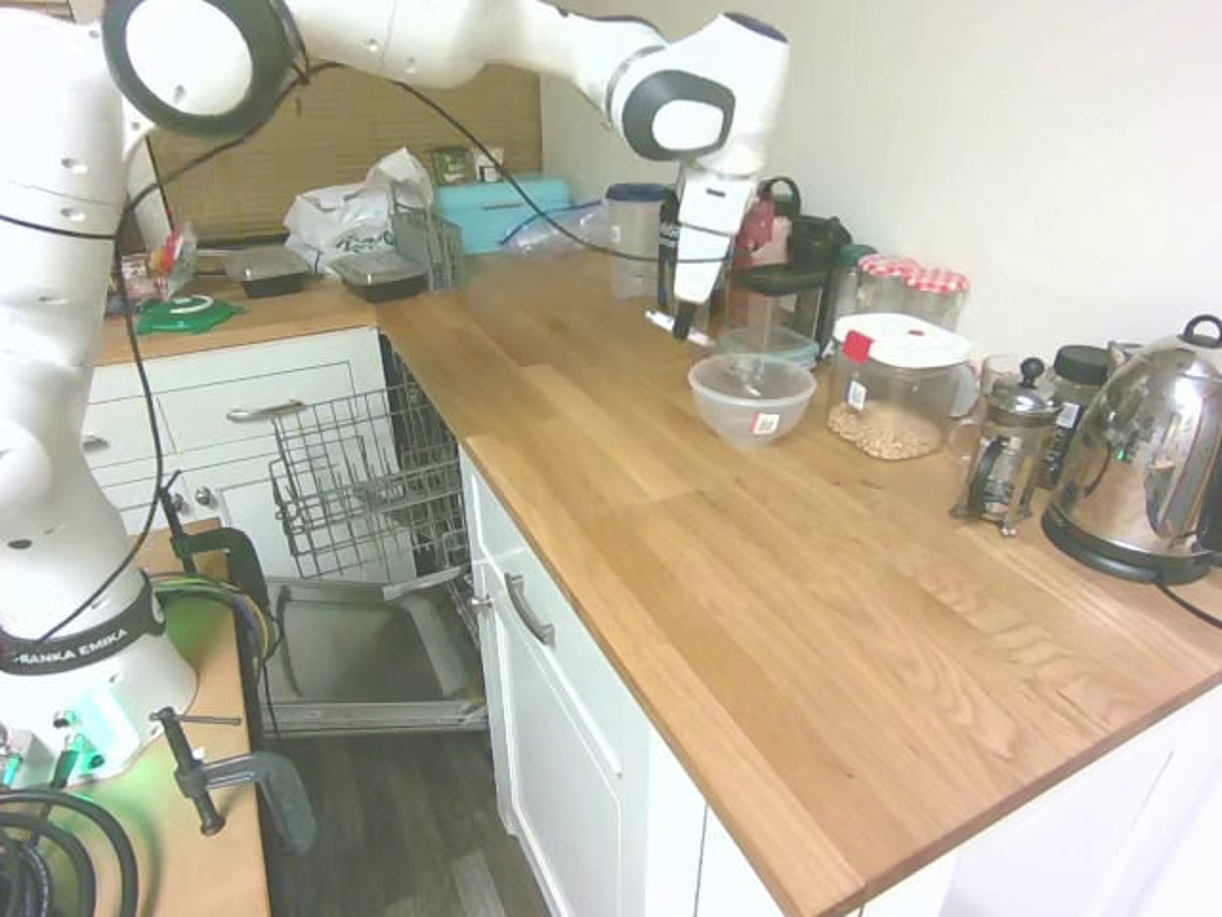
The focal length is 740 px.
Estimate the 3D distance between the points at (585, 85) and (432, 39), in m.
0.230
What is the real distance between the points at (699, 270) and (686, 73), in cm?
18.5
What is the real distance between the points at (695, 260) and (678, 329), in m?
0.166
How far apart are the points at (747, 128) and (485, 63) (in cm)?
26.2
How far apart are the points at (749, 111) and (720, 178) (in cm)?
6.9
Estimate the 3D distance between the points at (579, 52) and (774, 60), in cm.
19.3
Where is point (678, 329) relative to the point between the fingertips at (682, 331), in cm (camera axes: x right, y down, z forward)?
-0.6, -0.1, -0.9
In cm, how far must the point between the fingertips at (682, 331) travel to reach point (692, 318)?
3.2
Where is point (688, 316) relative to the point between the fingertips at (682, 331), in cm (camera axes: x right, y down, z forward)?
0.4, -1.4, -2.9
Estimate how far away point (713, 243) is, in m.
0.766
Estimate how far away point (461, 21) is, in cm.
57.9
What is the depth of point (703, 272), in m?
0.779
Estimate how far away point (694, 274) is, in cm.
78.2
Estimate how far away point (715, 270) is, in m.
0.776
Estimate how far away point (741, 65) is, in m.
0.694
